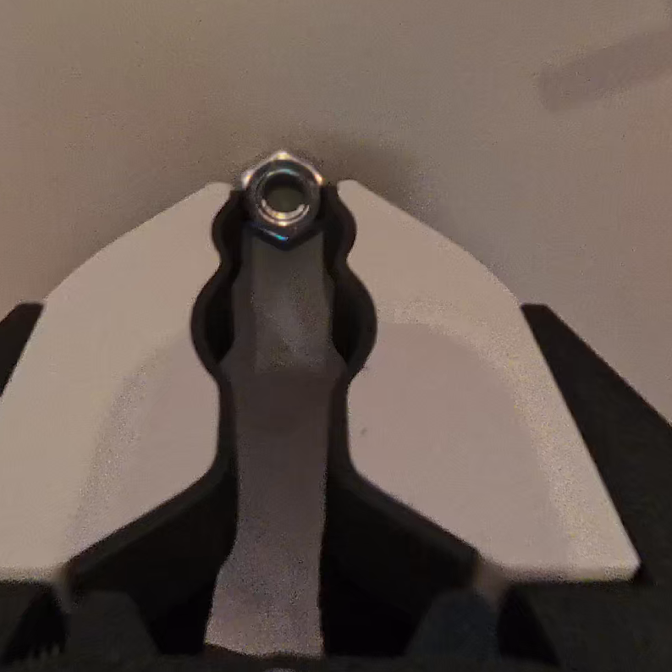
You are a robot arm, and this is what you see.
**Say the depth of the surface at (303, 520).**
It's 166 mm away.

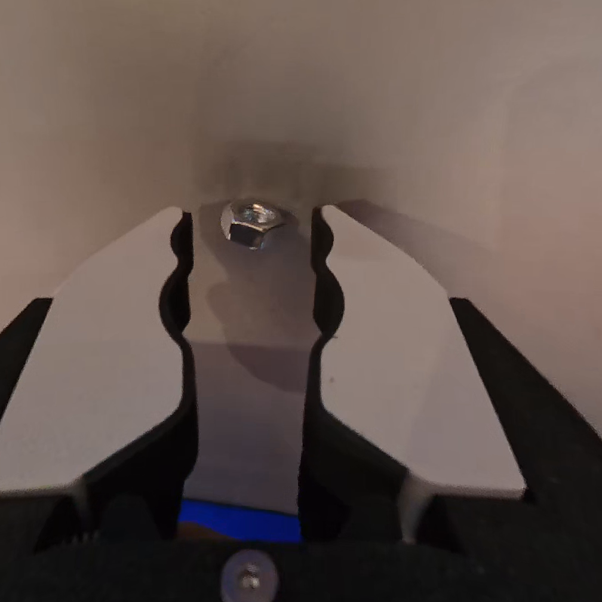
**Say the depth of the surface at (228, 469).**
It's 216 mm away.

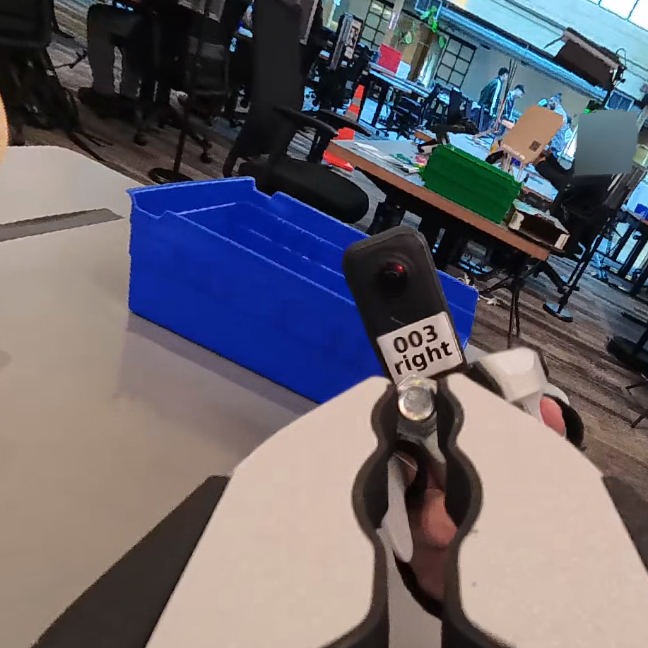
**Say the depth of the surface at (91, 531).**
It's 314 mm away.

